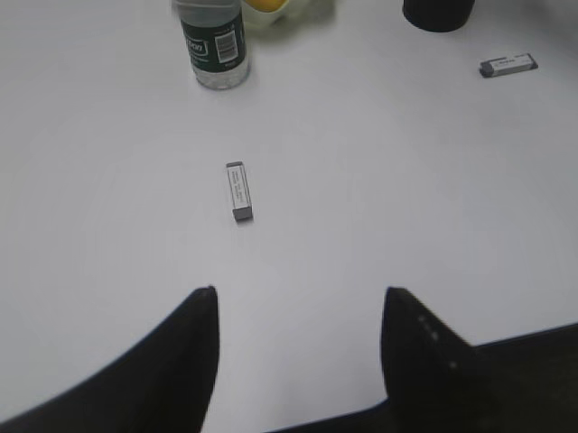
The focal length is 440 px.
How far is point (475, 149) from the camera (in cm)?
40.7
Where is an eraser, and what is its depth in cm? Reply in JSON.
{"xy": [236, 169], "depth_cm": 39.1}
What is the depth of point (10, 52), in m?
0.479
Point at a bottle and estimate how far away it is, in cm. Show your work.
Location: (213, 29)
Edge pixels: (187, 46), (244, 38)
Apparent size = √((244 - 187)² + (46 - 38)²) = 58 px
Actual size ≈ 5.4 cm
Depth = focal length × actual size / apparent size = 440 × 5.4 / 58 = 41.0 cm
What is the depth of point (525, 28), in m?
0.503
